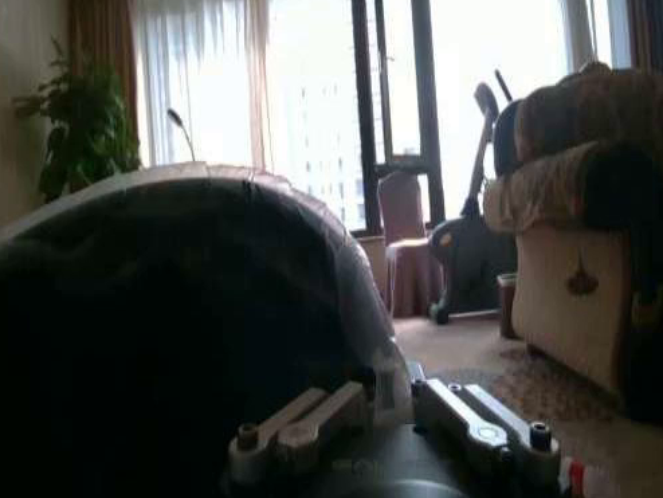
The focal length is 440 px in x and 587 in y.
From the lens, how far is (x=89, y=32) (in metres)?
3.721

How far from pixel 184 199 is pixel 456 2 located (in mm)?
4286

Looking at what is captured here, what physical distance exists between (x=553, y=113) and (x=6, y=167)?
326.0 centimetres

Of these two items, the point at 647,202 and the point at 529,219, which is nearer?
the point at 647,202

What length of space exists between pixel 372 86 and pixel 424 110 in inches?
19.95

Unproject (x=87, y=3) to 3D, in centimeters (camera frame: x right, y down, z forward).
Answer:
(-204.3, -155.1, 372.4)

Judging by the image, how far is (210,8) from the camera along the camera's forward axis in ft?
12.631

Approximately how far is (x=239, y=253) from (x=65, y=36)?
4.194 metres

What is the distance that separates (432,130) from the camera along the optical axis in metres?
3.903

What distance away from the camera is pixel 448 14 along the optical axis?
3959 mm

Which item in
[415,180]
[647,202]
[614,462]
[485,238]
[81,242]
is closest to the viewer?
[81,242]

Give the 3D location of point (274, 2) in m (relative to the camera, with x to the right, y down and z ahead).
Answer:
(-0.511, -1.678, 3.928)

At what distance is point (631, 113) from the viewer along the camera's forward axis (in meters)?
1.801

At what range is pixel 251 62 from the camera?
379.9 centimetres

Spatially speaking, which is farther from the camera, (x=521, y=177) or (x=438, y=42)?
(x=438, y=42)

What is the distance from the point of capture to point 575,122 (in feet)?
5.922

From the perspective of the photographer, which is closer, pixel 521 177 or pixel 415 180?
pixel 521 177

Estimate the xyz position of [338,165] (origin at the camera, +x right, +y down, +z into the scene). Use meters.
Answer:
(0.073, -0.570, 3.964)

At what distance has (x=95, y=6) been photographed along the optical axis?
3.732m

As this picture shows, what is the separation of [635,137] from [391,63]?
94.09 inches

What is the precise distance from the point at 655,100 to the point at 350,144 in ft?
8.181

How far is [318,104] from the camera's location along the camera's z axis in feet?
12.989

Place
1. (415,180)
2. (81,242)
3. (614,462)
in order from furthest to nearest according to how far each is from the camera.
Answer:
1. (415,180)
2. (614,462)
3. (81,242)
